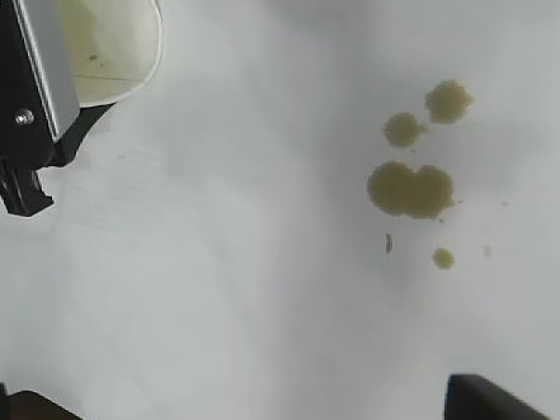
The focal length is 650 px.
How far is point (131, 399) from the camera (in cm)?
44.9
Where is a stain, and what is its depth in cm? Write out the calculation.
Pixel: (448, 102)
Edges: (434, 90), (461, 117)
Span in pixels = √((461 - 434)² + (117 - 90)²) = 38 px
Physical span ≈ 1.8 cm
Distance = focal length × physical span / span in pixels = 650 × 1.8 / 38 = 30.8 cm
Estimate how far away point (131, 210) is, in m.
0.430
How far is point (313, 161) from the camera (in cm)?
34.9
